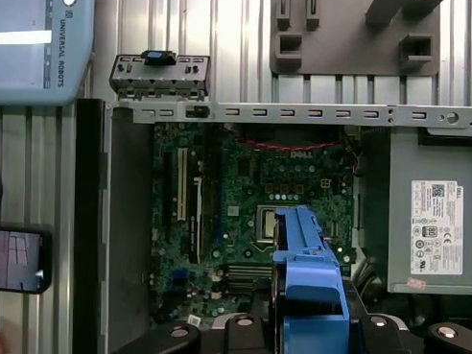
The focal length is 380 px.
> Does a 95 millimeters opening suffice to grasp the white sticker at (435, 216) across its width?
yep
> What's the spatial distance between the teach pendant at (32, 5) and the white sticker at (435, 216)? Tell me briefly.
Somewhere around 502 millimeters.
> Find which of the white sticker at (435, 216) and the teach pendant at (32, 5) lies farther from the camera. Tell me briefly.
The teach pendant, I'd say.
